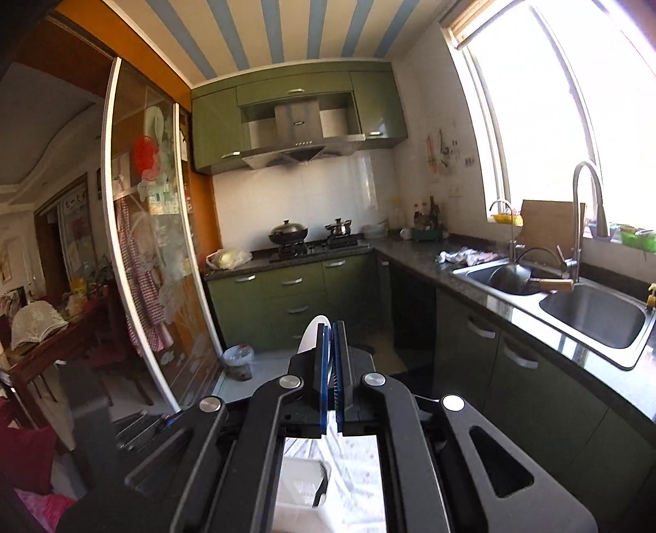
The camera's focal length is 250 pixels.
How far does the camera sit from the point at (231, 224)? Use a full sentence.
The scene depth at the point at (231, 224) is 2.21 metres.
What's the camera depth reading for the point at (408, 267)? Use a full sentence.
From the viewpoint of this photo, the point at (408, 267) is 1.17 metres away.
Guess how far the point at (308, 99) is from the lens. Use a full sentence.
In this image, the depth of the point at (308, 99) is roughly 1.74 metres.
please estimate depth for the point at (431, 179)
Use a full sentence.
The point at (431, 179) lies at roughly 1.75 metres from the camera.
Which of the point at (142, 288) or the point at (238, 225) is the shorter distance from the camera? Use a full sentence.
Of the point at (142, 288) and the point at (238, 225), the one in front from the camera's view is the point at (142, 288).
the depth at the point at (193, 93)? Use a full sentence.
The scene depth at the point at (193, 93) is 1.53 metres.
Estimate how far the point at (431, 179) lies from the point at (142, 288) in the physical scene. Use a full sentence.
A straight line from the point at (142, 288) to the point at (431, 179) would be 2.03 metres long.
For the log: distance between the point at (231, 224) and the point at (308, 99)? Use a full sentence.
The segment joining the point at (231, 224) and the point at (308, 99) has a length of 1.31 metres.
